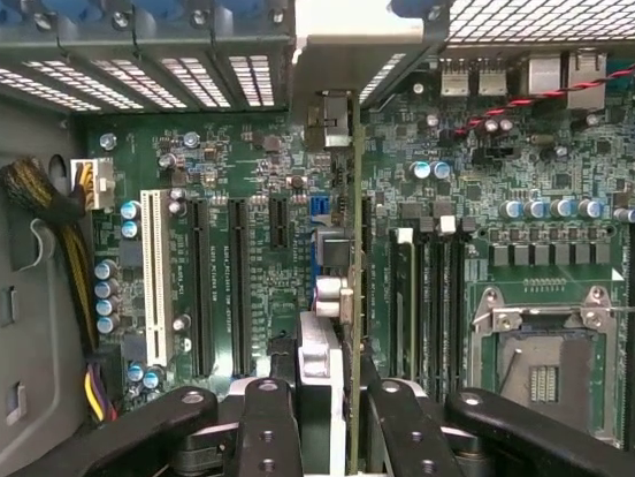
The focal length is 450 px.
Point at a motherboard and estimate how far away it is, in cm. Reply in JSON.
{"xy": [494, 224], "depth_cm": 23.1}
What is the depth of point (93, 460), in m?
0.078
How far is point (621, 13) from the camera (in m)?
0.158
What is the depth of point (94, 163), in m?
0.206
